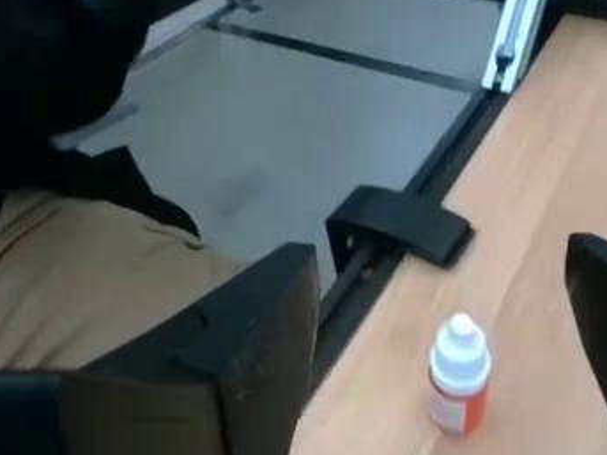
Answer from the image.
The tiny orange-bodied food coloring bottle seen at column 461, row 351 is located 6.5 centimetres from the end effector's fingertips.
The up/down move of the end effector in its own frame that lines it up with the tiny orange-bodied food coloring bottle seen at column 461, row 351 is 5.3 centimetres down.
